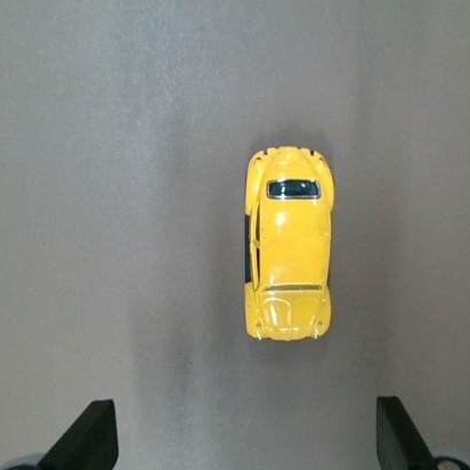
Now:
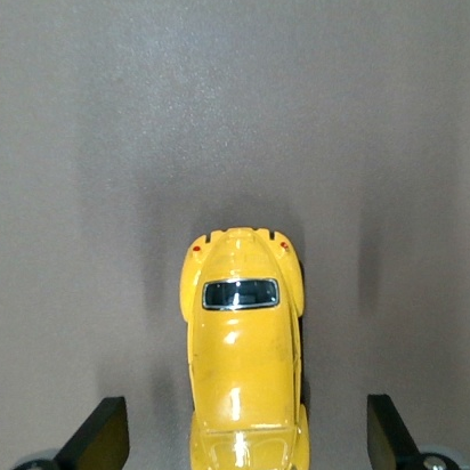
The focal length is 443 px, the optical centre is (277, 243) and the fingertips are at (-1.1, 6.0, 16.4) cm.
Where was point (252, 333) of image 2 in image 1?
[300, 215]
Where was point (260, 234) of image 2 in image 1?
[303, 151]
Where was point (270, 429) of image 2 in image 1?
[307, 288]
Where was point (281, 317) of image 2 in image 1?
[321, 206]
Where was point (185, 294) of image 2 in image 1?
[249, 191]
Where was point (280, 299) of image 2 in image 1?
[320, 194]
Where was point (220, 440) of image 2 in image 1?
[270, 297]
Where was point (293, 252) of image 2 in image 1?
[327, 166]
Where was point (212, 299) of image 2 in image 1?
[273, 191]
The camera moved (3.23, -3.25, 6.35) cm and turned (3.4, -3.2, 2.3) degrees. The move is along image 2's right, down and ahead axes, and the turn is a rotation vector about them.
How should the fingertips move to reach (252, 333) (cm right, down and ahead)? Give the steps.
In image 1: (300, 215)
Lens distortion: small
With the camera's turn undone = (300, 215) rotated by (-3.4, 3.2, -2.3) degrees = (324, 240)
Shift in y = 240 - 333 = -93 px
Pixels from centre = 240 - 243 = -3 px
Depth = (focal length · move down - pixels from centre · move ahead) / shift = (443 · (-3.25) - (-3) · 6.35) / (-93) = (-1439.75 - (-19.05)) / (-93) = -1420.7 / (-93) = 15.3 cm
Right of the camera = (x - centre x) · depth / focal length = (252 - 277) · 15.3 / 443 = -0.9 cm
Down from the camera = (y - centre y) · depth / focal length = (333 - 243) · 15.3 / 443 = 3.1 cm
Offset = (right, down, depth) - fingertips = (-0.9, 3.1, 15.3) - (-1.1, 6.0, 16.4) = (0.2, -2.9, -1.1) cm
Between the fingers? no
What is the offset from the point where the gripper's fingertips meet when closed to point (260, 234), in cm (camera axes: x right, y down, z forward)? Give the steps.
In image 1: (303, 151)
Lens distortion: small
With the camera's turn undone = (303, 151) rotated by (-3.4, 3.2, -2.3) degrees = (324, 176)
Shift in x = 324 - 260 = 64 px
Pixels from centre = 324 - 277 = 47 px
Depth = (focal length · move right - pixels from centre · move ahead) / shift = (443 · 3.23 - 47 · 6.35) / 64 = (1430.89 - 298.45) / 64 = 1132.44 / 64 = 17.7 cm
Right of the camera = (x - centre x) · depth / focal length = (260 - 277) · 17.7 / 443 = -0.7 cm
Down from the camera = (y - centre y) · depth / focal length = (234 - 243) · 17.7 / 443 = -0.4 cm
Offset = (right, down, depth) - fingertips = (-0.7, -0.4, 17.7) - (-1.1, 6.0, 16.4) = (0.4, -6.4, 1.3) cm
Between the fingers? no
